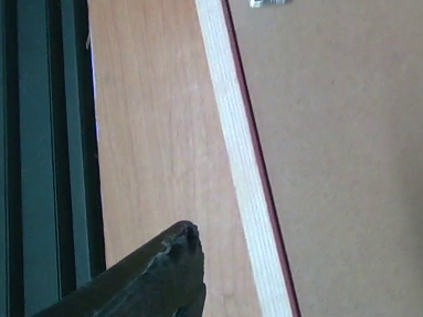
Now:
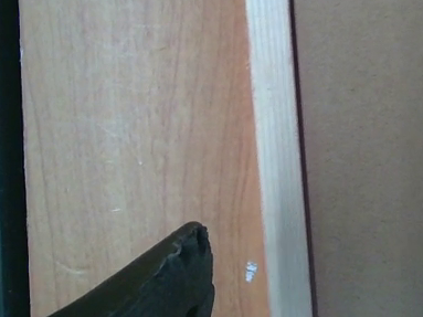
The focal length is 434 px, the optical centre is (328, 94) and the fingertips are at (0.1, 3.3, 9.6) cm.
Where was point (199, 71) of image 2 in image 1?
[209, 186]
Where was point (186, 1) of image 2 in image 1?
[195, 142]
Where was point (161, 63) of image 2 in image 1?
[185, 185]
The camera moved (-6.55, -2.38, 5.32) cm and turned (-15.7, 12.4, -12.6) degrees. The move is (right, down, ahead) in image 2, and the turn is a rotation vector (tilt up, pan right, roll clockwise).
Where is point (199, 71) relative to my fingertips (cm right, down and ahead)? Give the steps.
Same point in image 1: (209, 186)
Lens distortion: small
Corrected for the turn = (209, 186) rotated by (15.7, -12.4, 12.6) degrees = (97, 28)
Disparity in x = 97 - 199 = -102 px
Pixels from centre = 97 - 328 = -231 px
Depth = (focal length × move right - pixels from centre × move ahead) / disparity = (434 × (-6.55) - (-231) × 5.32) / (-102) = (-2842.7 - (-1228.92)) / (-102) = -1613.78 / (-102) = 15.8 cm
Right of the camera = (x - centre x) × depth / focal length = (199 - 328) × 15.8 / 434 = -4.7 cm
Down from the camera = (y - centre y) × depth / focal length = (71 - 94) × 15.8 / 434 = -0.8 cm
Offset = (right, down, depth) - fingertips = (-4.7, -0.8, 15.8) - (0.1, 3.3, 9.6) = (-4.8, -4.1, 6.2) cm
Would the fingertips close on that exact spot? no
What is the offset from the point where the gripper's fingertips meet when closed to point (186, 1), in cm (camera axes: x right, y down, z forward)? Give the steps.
Same point in image 1: (195, 142)
Lens distortion: small
Corrected for the turn = (195, 142) rotated by (15.7, -12.4, 12.6) degrees = (85, -24)
Disparity in x = 85 - 186 = -101 px
Pixels from centre = 85 - 328 = -243 px
Depth = (focal length × move right - pixels from centre × move ahead) / disparity = (434 × (-6.55) - (-243) × 5.32) / (-101) = (-2842.7 - (-1292.76)) / (-101) = -1549.94 / (-101) = 15.3 cm
Right of the camera = (x - centre x) × depth / focal length = (186 - 328) × 15.3 / 434 = -5.0 cm
Down from the camera = (y - centre y) × depth / focal length = (1 - 94) × 15.3 / 434 = -3.3 cm
Offset = (right, down, depth) - fingertips = (-5.0, -3.3, 15.3) - (0.1, 3.3, 9.6) = (-5.1, -6.6, 5.7) cm
Would the fingertips close on that exact spot? no
